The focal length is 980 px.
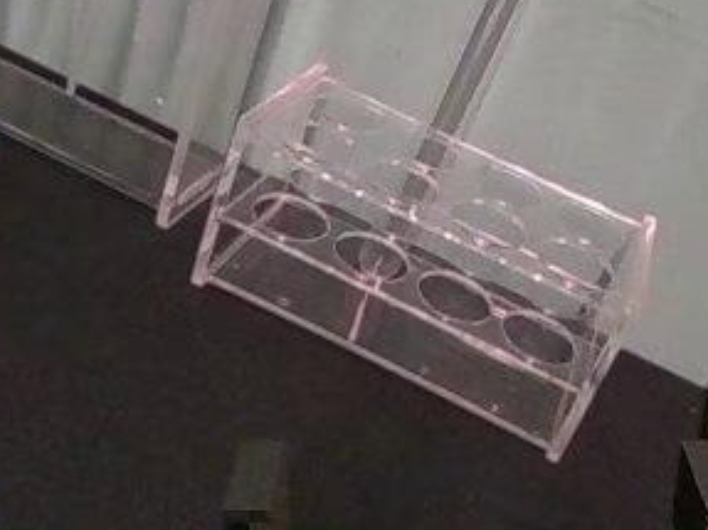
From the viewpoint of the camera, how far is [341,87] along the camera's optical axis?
409 millimetres

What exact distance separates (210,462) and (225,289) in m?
0.083

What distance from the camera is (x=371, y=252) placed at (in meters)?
0.408

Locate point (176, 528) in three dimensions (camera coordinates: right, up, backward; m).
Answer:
(-0.050, -0.075, -0.292)

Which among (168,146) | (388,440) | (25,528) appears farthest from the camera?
(168,146)

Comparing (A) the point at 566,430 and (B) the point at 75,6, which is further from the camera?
(B) the point at 75,6

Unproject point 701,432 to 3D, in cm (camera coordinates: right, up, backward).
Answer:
(14.4, -6.9, -39.9)

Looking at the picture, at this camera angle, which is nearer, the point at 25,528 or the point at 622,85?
the point at 25,528

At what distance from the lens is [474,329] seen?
392 mm

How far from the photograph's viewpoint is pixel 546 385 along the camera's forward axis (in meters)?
0.381

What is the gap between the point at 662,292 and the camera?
0.412 m

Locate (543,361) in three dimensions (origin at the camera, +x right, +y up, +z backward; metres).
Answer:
(0.076, -0.038, -0.389)

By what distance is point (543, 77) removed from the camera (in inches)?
15.36

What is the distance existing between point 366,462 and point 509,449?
0.057m

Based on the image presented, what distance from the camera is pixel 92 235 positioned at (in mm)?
384

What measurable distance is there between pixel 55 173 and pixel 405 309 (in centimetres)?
15.6

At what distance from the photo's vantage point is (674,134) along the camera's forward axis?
0.379m

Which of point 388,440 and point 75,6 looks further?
point 75,6

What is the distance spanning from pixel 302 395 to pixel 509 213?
0.397 feet

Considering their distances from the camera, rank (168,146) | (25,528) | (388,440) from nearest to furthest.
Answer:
1. (25,528)
2. (388,440)
3. (168,146)

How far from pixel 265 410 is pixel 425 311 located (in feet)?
0.277

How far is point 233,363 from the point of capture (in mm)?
351

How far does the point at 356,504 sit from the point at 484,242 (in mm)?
135
